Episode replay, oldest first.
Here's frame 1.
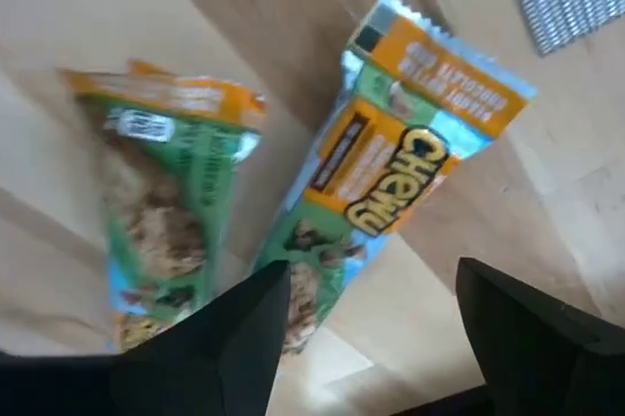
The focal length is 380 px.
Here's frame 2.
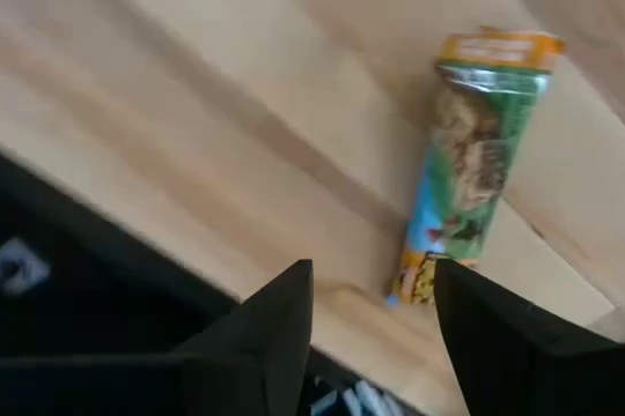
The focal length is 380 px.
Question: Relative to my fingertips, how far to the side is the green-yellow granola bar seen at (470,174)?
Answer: 4.0cm right

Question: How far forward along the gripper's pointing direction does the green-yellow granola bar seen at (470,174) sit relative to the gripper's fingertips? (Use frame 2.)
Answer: 4.4cm

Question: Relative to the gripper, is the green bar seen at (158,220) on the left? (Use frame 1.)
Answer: yes

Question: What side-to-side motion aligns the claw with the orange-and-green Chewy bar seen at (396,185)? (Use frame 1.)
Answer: 0.5cm right

